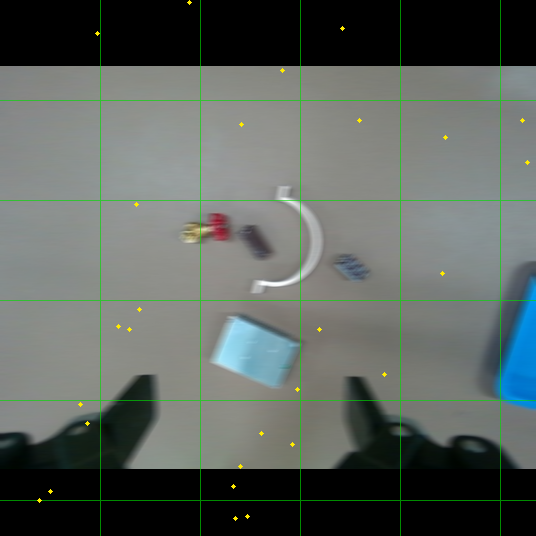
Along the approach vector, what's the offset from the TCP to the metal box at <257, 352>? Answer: Around 422mm
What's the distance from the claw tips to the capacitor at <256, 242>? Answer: Around 435mm
